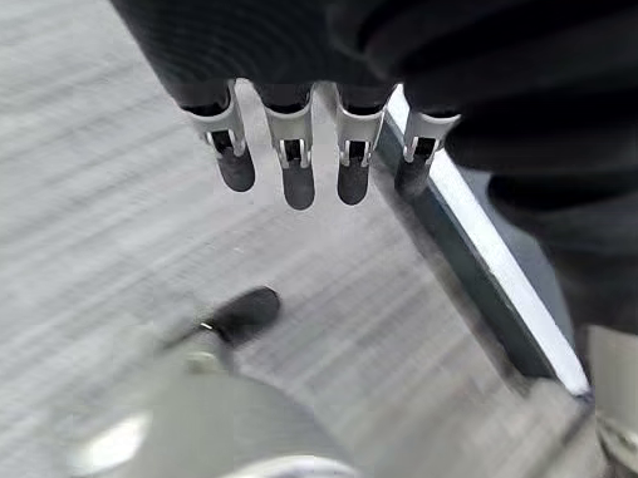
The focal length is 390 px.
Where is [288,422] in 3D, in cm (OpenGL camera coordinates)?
(-1.2, -7.1, -15.1)

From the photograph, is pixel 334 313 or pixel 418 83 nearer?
pixel 418 83

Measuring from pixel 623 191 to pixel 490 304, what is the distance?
1.836 feet

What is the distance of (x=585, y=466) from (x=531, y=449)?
11.4 cm

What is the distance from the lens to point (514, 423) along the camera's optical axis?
0.606 metres

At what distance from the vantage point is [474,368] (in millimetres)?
604

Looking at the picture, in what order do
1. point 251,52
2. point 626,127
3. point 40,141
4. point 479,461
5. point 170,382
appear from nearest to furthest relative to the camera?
point 626,127 < point 251,52 < point 170,382 < point 40,141 < point 479,461

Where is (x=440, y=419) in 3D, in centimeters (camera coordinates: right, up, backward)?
(18.0, -26.9, -57.8)

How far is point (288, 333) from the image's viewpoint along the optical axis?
54.7 cm

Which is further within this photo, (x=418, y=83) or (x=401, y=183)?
(x=401, y=183)

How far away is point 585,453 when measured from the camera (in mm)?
636

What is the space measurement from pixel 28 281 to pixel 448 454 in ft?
1.999

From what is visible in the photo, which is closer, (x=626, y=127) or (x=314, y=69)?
(x=626, y=127)

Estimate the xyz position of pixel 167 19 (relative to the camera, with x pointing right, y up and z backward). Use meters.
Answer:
(-0.026, 0.038, -0.069)

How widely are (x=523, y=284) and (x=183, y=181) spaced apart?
1.535 feet

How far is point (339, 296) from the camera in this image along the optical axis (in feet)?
1.884

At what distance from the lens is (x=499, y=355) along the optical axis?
617 mm

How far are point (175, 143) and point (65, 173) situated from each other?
138 millimetres

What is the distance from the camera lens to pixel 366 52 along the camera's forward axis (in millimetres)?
65

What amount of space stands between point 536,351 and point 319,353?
11.55 inches

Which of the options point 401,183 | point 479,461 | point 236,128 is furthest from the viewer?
point 479,461

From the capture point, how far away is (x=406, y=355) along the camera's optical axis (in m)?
0.583

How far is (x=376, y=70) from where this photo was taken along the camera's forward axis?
6.9 cm
